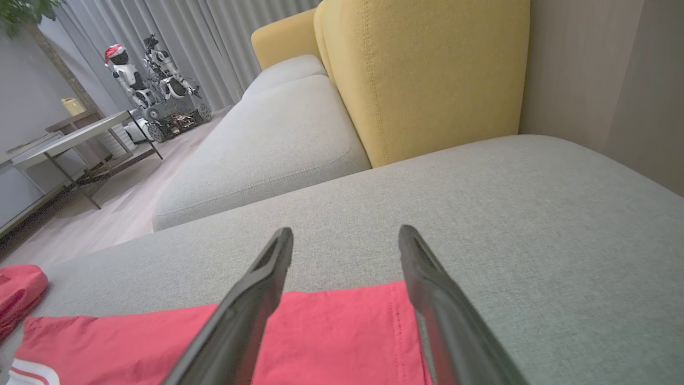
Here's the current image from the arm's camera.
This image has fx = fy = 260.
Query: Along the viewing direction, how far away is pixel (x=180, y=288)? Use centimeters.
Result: 31.5 centimetres
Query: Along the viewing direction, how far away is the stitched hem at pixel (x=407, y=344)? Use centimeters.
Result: 19.0 centimetres
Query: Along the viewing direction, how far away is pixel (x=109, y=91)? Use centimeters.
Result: 315.8 centimetres
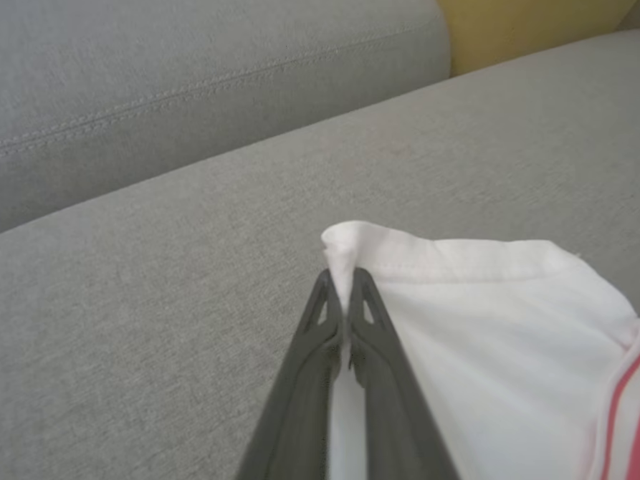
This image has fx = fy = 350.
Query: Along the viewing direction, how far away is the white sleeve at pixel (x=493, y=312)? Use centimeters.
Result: 15.1 centimetres
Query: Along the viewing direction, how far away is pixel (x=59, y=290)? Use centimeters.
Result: 16.2 centimetres
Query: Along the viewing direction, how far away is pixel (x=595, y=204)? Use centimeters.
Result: 19.6 centimetres
